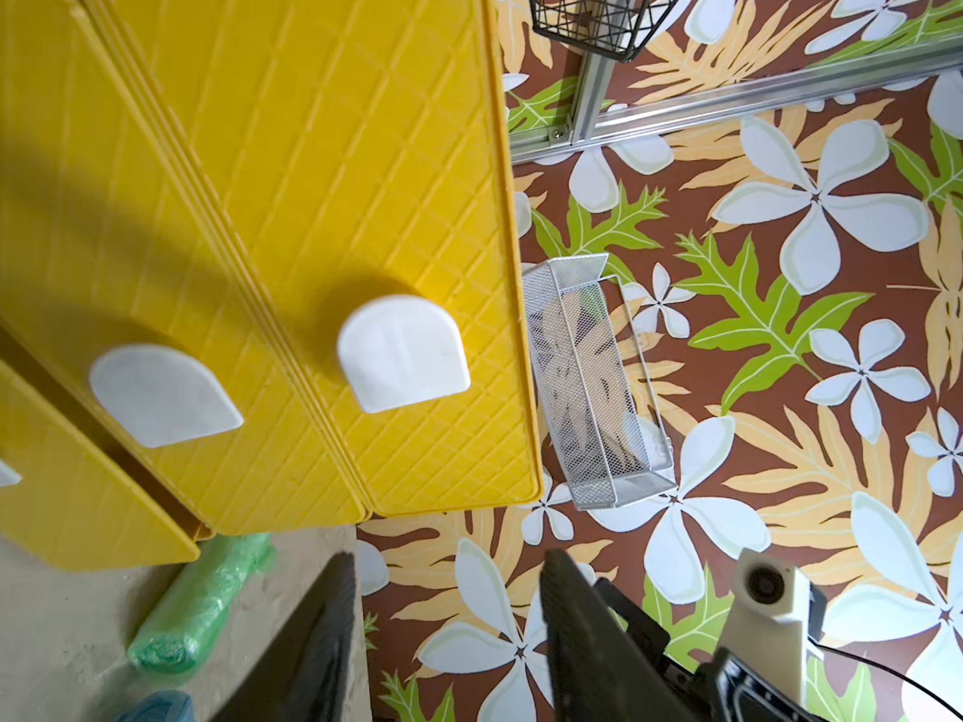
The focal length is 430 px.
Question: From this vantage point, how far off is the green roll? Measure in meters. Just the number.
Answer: 0.229

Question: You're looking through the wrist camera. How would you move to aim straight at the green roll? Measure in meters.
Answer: left 0.144, down 0.146

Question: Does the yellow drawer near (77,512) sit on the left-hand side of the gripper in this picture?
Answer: yes

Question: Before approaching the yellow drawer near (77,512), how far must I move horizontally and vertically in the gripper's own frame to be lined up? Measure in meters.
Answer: left 0.143, down 0.043

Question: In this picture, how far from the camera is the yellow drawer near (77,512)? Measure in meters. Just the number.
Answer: 0.163

